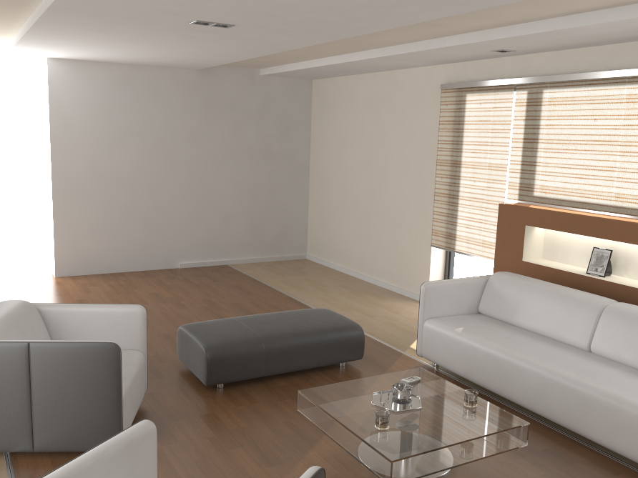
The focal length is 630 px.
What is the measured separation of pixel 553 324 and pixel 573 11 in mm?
2125

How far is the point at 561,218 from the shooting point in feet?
17.0

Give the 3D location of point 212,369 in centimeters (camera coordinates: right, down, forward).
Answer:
(-71, 87, 424)

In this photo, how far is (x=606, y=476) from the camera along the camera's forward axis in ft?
11.1

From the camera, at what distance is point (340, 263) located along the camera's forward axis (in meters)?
8.37

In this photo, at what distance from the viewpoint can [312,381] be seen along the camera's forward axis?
4.56 m

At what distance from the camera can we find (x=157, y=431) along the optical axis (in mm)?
3716

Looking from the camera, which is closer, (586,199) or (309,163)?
(586,199)

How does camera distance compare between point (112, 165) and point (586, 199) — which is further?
point (112, 165)

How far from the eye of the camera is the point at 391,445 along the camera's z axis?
9.93 ft

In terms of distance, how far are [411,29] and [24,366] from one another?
3.64 meters

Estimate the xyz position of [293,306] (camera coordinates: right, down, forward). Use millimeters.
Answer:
(-264, 698, 6575)

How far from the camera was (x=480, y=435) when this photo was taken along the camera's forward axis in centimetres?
316

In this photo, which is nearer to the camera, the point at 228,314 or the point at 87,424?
the point at 87,424

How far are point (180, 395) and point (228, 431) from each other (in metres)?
0.63

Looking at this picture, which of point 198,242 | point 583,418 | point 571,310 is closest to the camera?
point 583,418

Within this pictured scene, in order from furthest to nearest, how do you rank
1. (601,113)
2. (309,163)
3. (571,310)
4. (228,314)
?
(309,163) > (228,314) > (601,113) > (571,310)

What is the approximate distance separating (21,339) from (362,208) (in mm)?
4960

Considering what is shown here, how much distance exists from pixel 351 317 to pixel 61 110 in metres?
4.07

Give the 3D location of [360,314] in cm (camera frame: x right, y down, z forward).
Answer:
(41, 76, 637)

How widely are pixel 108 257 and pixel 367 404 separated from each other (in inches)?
204

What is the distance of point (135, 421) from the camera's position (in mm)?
3834

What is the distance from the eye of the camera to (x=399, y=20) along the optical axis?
4.16m
